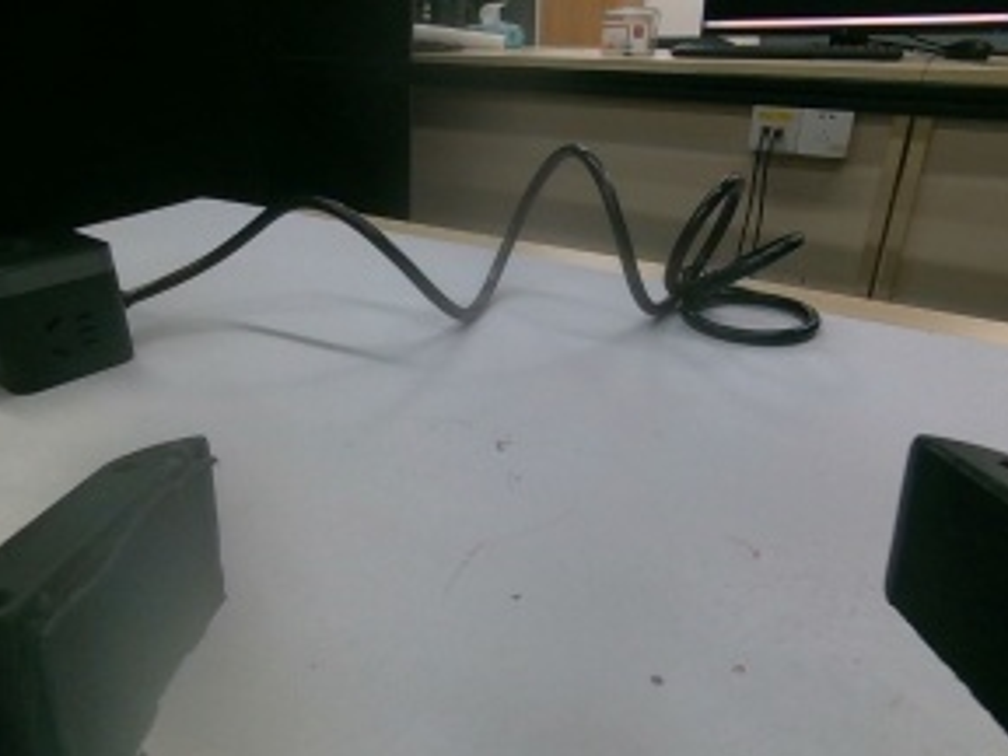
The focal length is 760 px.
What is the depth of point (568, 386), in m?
0.343
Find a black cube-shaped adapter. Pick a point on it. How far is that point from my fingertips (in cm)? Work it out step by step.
Where the fingertips would meet: at (545, 463), depth ≈ 11.2 cm
Black cube-shaped adapter: at (29, 285), depth ≈ 32.4 cm
Forward = object depth - fingertip depth = 32.4 - 11.2 = 21.2 cm
Right of the fingertips ≈ -20.4 cm
Down from the fingertips ≈ -6.4 cm
Distance = sqrt(forward^2 + right^2 + down^2) = sqrt(21.2^2 + (-20.4)^2 + (-6.4)^2) = 30.1 cm
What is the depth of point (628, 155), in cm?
159.2
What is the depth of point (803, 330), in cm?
38.1
